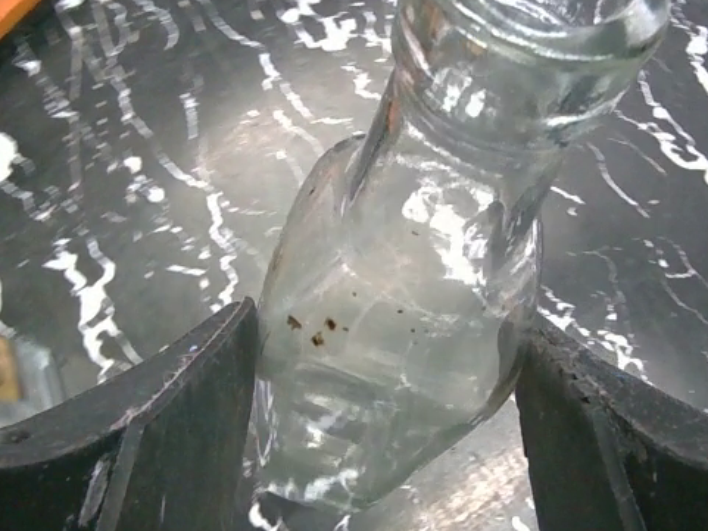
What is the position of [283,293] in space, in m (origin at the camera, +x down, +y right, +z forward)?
(0.005, -0.013, 0.124)

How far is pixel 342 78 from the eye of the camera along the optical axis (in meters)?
0.362

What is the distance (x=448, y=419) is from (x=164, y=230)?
0.824 feet

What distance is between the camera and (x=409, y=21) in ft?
0.256

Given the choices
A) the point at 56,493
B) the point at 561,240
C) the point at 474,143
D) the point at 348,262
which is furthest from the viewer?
the point at 561,240

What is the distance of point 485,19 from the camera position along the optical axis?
2.70 inches

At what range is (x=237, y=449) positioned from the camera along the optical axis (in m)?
0.131

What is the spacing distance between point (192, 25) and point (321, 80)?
0.081m

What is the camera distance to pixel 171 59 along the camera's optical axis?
361 millimetres

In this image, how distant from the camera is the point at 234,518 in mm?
309

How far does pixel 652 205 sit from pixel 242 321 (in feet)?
0.970

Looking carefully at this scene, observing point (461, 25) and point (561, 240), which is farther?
point (561, 240)

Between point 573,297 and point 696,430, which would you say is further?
point 573,297

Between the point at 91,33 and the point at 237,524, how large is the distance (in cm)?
27.6

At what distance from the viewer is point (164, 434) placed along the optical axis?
0.091m

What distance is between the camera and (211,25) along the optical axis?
367mm

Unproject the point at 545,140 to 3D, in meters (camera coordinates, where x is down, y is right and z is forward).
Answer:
(-0.017, 0.026, 0.083)

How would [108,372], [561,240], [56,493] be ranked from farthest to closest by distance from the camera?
[561,240] > [108,372] > [56,493]

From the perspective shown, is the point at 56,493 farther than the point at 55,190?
No

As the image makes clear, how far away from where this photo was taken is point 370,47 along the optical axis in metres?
0.367

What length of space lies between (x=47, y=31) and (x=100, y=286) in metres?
0.152

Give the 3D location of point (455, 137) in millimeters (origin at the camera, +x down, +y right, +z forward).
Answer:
(-18, 14, 86)

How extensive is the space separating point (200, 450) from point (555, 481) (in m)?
0.061
